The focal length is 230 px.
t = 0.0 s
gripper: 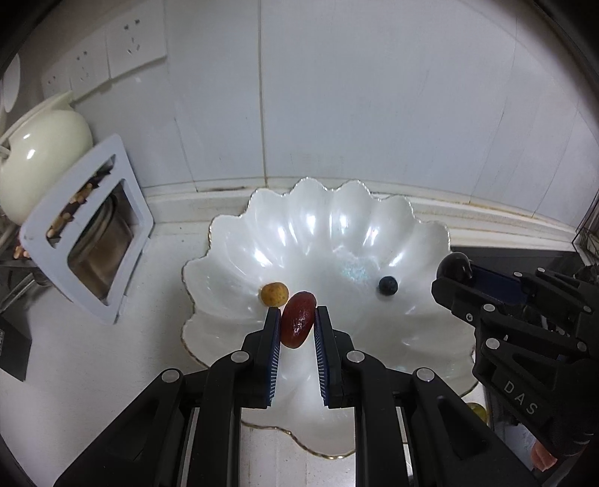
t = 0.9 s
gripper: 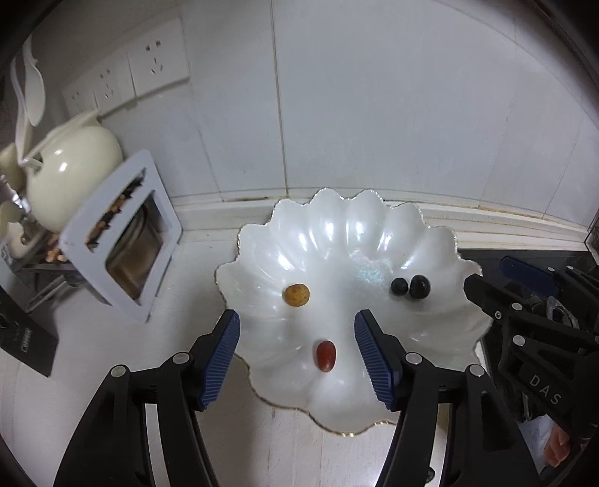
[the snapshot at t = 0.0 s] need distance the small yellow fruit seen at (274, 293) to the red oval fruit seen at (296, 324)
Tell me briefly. roughly 11.2 cm
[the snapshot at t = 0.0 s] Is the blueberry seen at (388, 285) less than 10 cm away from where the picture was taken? Nope
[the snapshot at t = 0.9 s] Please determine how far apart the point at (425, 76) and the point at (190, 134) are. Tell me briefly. About 31.1 cm apart.
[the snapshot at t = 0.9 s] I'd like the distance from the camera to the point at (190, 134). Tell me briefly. Roughly 25.7 cm.
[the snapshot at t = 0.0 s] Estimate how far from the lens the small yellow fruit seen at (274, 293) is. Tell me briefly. It's 22.1 cm away.
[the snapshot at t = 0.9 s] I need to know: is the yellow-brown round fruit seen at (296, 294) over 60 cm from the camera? Nope
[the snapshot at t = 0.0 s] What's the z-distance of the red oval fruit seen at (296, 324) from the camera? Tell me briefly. That's 11.1 cm.
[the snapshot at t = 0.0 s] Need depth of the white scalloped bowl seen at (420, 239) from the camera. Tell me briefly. Estimated at 25.2 cm.
